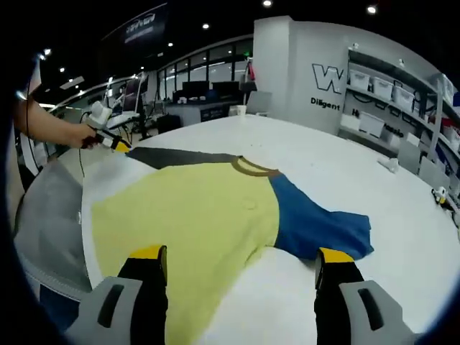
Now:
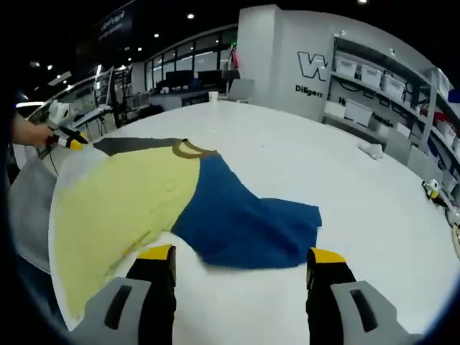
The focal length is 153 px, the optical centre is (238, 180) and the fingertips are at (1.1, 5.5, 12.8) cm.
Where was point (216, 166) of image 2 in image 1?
[285, 185]
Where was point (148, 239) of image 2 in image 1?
[255, 255]
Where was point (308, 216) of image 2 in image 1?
[364, 223]
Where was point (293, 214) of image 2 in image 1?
[355, 222]
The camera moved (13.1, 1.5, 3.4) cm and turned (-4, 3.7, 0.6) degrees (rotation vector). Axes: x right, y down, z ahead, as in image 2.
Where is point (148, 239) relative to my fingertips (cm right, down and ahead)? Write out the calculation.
Match in image 1: (255, 255)
Lens distortion: too large to triangulate
Depth ~ 16.6 cm
Right of the camera ~ -12.0 cm
Down from the camera ~ 7.9 cm
From the fingertips = (right, down, depth) - fingertips = (-12.0, 7.9, 16.6) - (1.1, 5.5, 12.8) = (-13.1, 2.4, 3.8) cm
Would the fingertips close on that exact spot? no
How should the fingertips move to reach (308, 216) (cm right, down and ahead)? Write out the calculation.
Match in image 1: (364, 223)
Lens distortion: too large to triangulate
Depth ~ 20.3 cm
Right of the camera ~ 10.3 cm
Down from the camera ~ 5.4 cm
From the fingertips = (right, down, depth) - fingertips = (10.3, 5.4, 20.3) - (1.1, 5.5, 12.8) = (9.2, -0.1, 7.5) cm
Would the fingertips close on that exact spot? no
